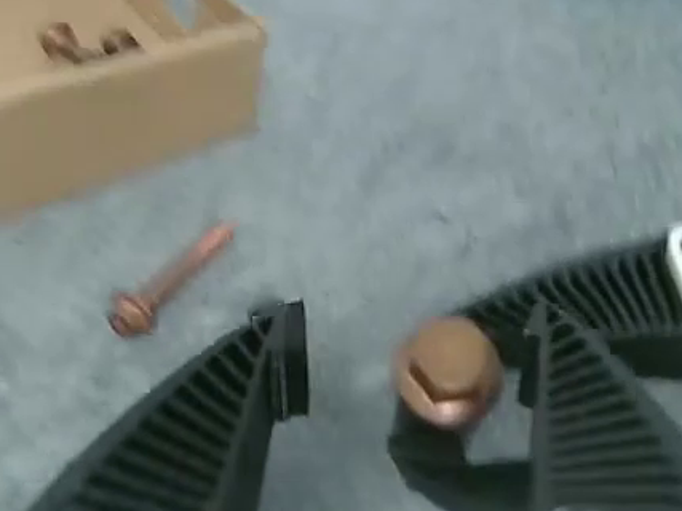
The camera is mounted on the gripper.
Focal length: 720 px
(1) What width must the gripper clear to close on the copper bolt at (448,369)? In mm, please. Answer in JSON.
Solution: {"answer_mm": 20}
